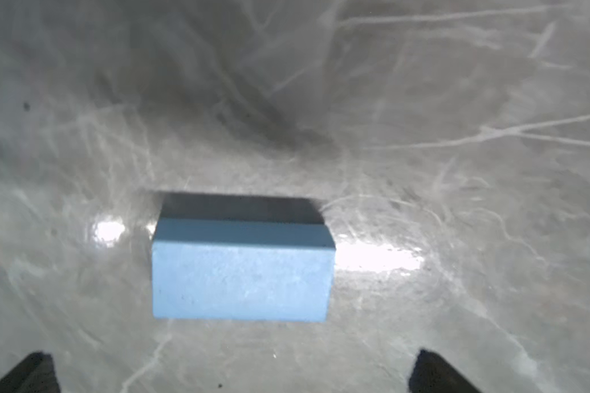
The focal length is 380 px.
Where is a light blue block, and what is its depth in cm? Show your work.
Location: (230, 270)
Edge pixels: (152, 267), (333, 274)
Size in the image = √((333 − 152)² + (274 − 267)²) = 181 px
Real size ≈ 5.9 cm
Distance = focal length × real size ÷ size in the image = 380 × 5.9 ÷ 181 = 12.4 cm
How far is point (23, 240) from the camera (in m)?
0.135
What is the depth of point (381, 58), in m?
0.120
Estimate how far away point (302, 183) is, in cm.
13.3
